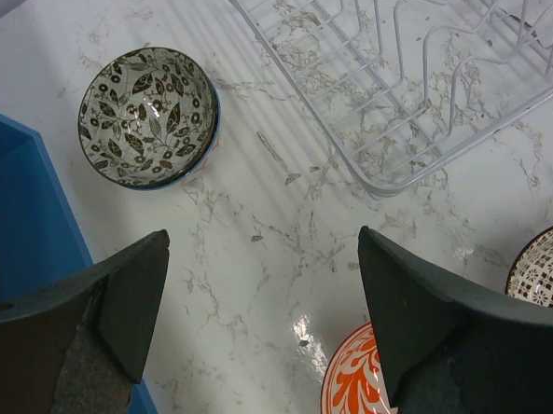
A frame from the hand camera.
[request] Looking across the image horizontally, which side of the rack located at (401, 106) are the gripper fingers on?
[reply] left
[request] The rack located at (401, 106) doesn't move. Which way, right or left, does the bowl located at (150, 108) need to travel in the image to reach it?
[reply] right
